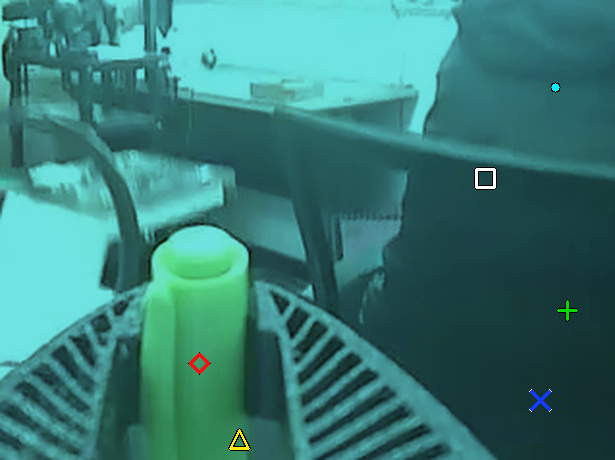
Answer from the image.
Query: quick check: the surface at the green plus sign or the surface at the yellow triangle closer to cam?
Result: surface at the yellow triangle
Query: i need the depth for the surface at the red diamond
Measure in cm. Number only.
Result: 12.3
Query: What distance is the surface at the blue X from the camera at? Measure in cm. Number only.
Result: 75.4
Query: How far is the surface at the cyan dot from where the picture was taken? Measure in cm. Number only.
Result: 77.1
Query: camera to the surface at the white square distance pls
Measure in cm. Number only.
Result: 70.3
